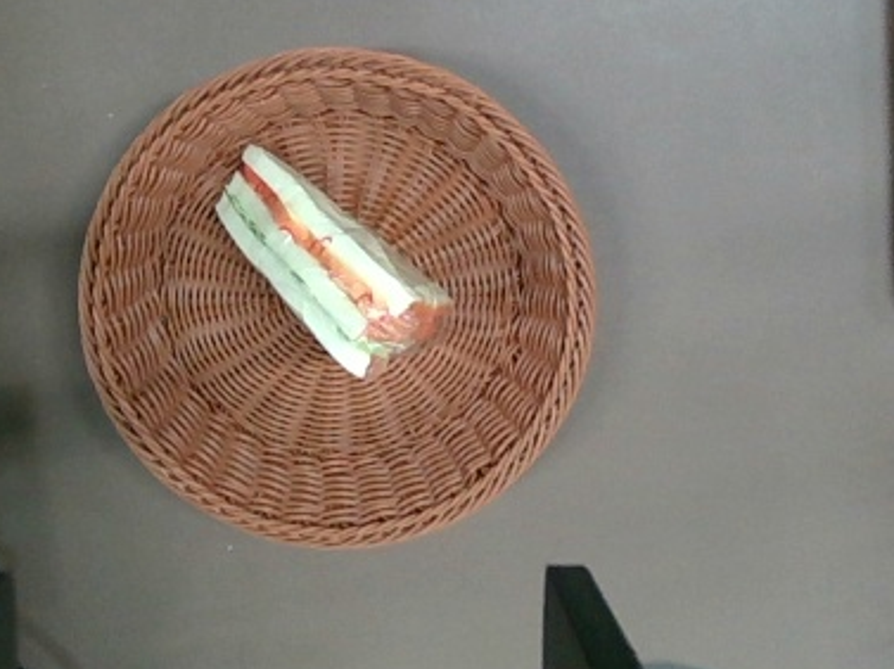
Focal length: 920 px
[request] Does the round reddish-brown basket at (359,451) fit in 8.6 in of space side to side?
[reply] No.
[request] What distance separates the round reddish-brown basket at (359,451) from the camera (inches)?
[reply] 22.7
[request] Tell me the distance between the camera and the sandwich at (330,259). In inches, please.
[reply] 18.5
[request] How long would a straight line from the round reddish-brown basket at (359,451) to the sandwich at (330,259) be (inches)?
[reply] 6.5
